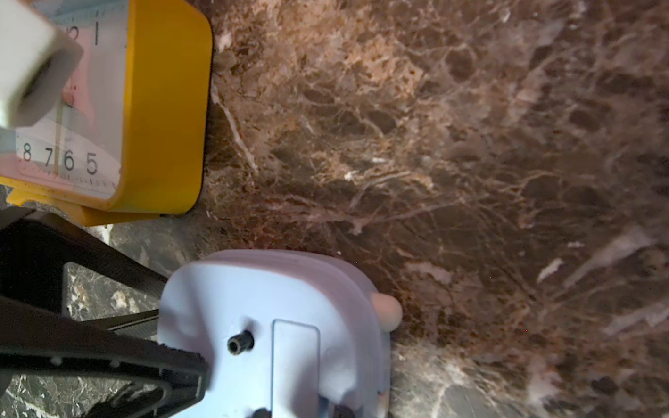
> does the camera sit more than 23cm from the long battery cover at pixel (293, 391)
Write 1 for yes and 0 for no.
0
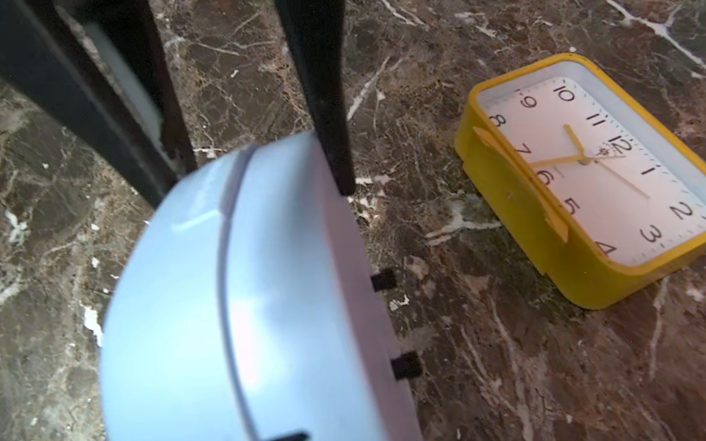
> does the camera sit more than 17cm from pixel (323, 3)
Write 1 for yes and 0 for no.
0
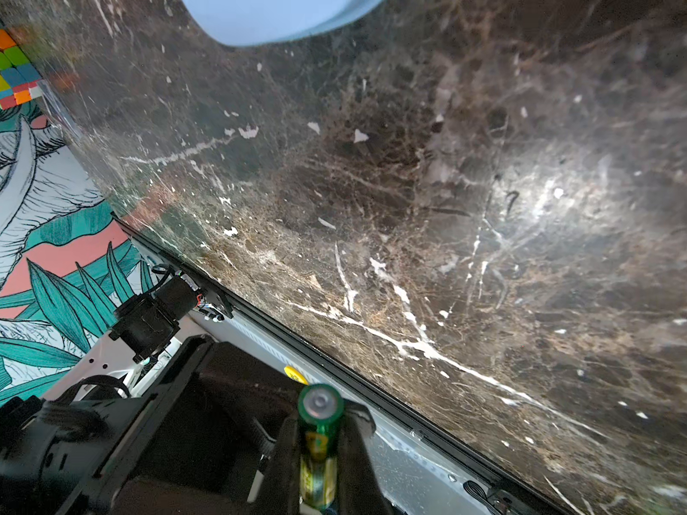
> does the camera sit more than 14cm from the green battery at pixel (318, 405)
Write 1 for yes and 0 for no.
0
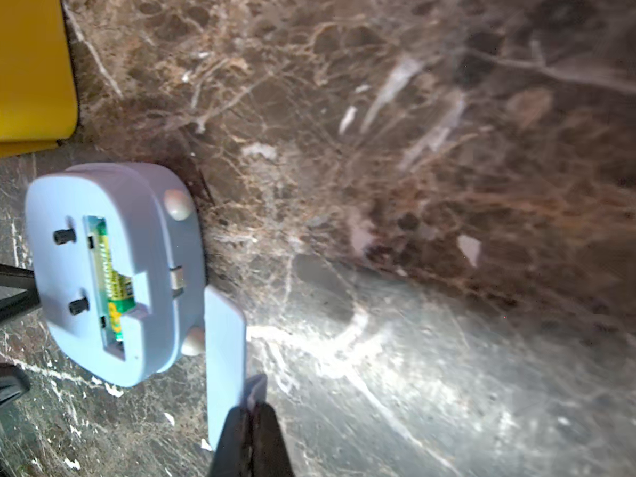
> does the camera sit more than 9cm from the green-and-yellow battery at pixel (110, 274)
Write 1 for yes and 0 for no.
1
